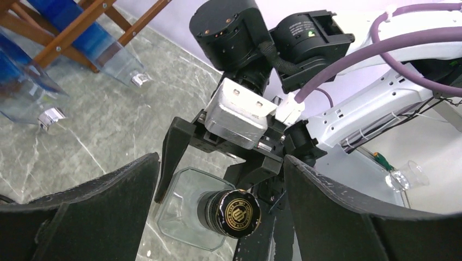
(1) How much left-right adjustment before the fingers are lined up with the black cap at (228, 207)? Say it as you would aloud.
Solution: Five millimetres right.
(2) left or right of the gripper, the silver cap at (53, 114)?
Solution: Left.
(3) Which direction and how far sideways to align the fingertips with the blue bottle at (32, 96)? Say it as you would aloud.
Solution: Two hundred fifty-seven millimetres left.
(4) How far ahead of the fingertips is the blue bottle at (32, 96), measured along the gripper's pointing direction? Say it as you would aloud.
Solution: One hundred forty-eight millimetres.
